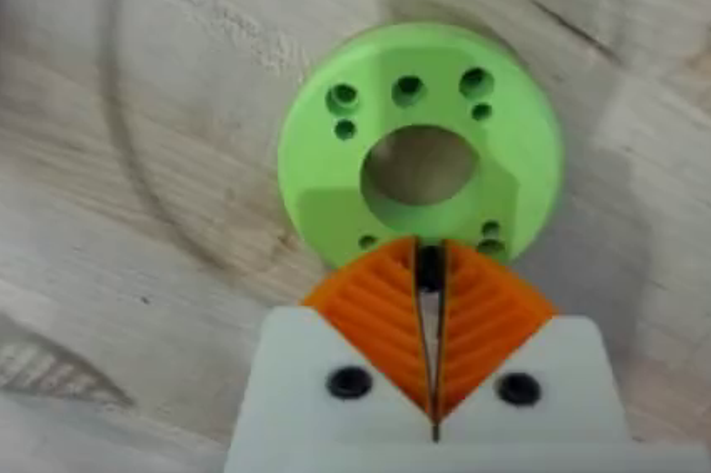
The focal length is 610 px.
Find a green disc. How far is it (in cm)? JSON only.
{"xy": [417, 74], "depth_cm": 17.1}
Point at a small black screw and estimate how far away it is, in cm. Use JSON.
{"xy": [517, 385], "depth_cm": 14.1}
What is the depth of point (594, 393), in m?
0.134
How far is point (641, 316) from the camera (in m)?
0.241
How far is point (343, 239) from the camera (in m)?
0.205
